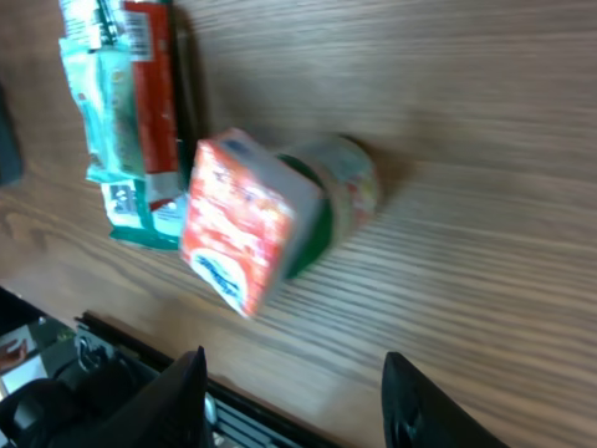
Q1. If someone looks at a mirrored copy of this photo, which side, left or right, should they search for the red bar wrapper at (x=166, y=161)?
A1. right

Q2. Is it false that the packet at (x=254, y=203) is closer to the camera than the red bar wrapper at (x=166, y=161)?
A2. no

Q3. Suppose a robot must pull the red bar wrapper at (x=166, y=161), not push it, so it ends up further off-centre in the image. Which side of the red bar wrapper at (x=166, y=161) should the gripper hold, right or left?
A3. left

Q4. Suppose a person claims the packet at (x=254, y=203) is farther from the lens than the red bar wrapper at (x=166, y=161). Is that person wrong or right?
A4. wrong

